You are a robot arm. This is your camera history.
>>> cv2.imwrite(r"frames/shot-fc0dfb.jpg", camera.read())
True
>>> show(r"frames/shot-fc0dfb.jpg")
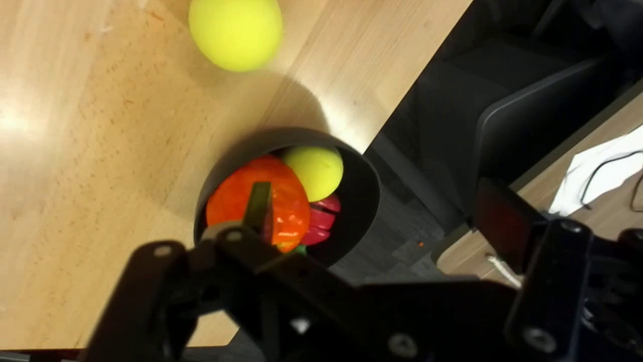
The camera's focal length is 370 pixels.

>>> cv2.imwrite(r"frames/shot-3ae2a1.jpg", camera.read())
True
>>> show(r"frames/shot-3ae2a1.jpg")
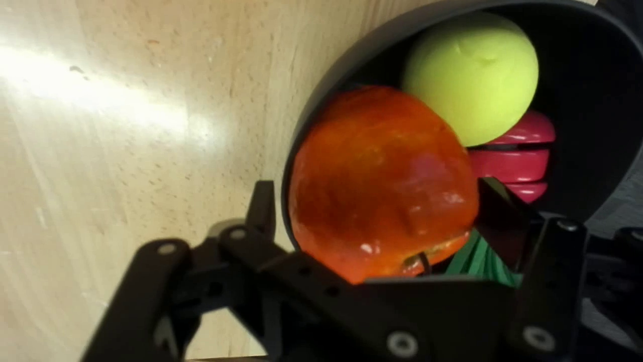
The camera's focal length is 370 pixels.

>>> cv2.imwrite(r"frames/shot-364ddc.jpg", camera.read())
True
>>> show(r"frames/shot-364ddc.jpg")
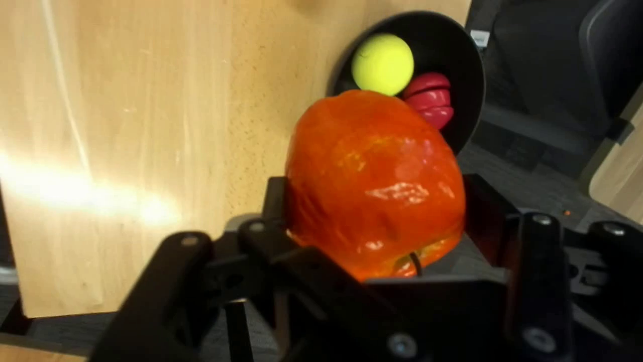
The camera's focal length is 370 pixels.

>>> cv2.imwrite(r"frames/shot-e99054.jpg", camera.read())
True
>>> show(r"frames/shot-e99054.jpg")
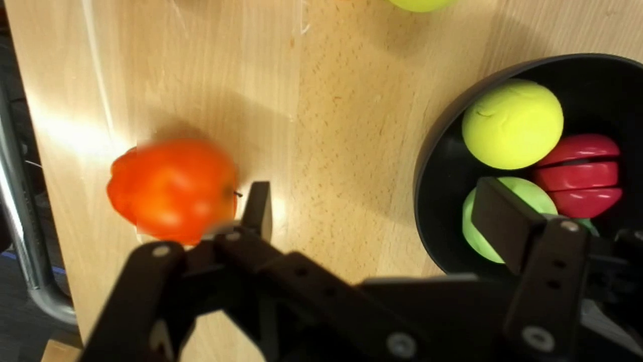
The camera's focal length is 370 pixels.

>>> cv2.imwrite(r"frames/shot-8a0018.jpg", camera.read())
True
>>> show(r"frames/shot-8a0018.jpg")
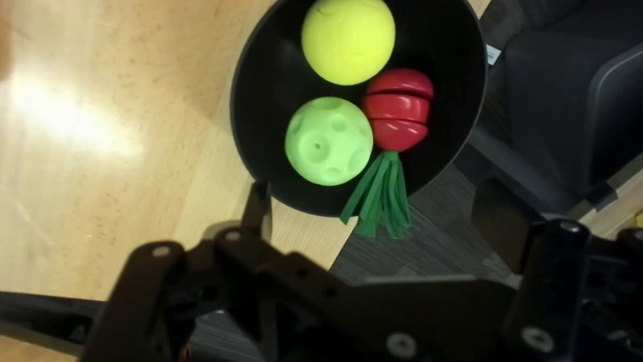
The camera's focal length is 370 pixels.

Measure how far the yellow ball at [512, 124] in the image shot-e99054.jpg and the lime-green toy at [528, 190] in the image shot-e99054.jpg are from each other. 5.6 cm.
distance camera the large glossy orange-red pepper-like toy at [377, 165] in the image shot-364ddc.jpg 13.4 cm.
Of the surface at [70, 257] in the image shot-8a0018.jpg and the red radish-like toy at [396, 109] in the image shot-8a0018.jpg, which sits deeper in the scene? The surface at [70, 257] in the image shot-8a0018.jpg.
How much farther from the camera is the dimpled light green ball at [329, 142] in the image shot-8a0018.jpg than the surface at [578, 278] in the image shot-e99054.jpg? 15.5 cm.
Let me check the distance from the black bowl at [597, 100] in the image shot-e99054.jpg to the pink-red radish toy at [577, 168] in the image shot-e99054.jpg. 5.0 cm.
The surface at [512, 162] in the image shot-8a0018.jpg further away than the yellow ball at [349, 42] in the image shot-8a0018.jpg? Yes.
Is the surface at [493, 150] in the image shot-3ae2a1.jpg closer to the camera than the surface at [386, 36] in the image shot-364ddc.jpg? Yes.
